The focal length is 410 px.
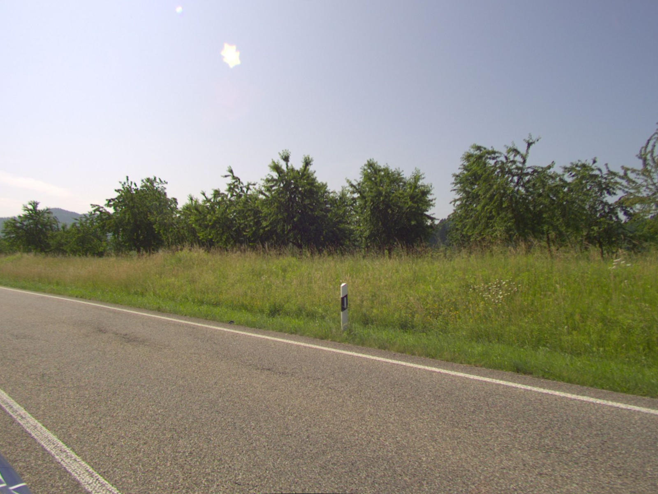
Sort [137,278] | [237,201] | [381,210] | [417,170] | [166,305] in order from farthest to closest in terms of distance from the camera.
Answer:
[237,201] → [381,210] → [417,170] → [137,278] → [166,305]

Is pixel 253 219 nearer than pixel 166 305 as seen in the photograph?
No

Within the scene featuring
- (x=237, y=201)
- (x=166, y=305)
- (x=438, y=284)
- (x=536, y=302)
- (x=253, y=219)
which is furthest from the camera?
(x=237, y=201)

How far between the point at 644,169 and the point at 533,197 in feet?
13.4

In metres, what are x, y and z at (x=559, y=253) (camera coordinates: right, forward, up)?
(5.15, 9.42, -0.14)

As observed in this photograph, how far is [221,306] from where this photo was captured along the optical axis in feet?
36.7

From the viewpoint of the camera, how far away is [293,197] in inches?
1020

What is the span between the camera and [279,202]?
24.9 metres

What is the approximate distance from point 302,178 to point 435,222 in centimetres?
859

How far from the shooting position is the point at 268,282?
12676mm

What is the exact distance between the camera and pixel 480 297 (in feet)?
28.8

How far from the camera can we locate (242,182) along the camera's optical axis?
3152cm

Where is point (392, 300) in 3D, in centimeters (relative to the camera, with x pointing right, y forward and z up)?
(145, 945, -119)

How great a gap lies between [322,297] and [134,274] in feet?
35.9

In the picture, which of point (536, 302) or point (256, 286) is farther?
point (256, 286)

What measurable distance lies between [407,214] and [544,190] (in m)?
7.21

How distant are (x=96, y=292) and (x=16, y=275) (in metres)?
14.7

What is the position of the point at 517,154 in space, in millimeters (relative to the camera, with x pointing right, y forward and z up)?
(9023, 20089, 4286)

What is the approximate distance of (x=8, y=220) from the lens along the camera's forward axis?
164 ft

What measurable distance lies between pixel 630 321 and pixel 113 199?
3937 cm

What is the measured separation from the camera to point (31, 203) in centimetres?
5244

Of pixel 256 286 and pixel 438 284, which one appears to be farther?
pixel 256 286

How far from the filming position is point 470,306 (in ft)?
28.2
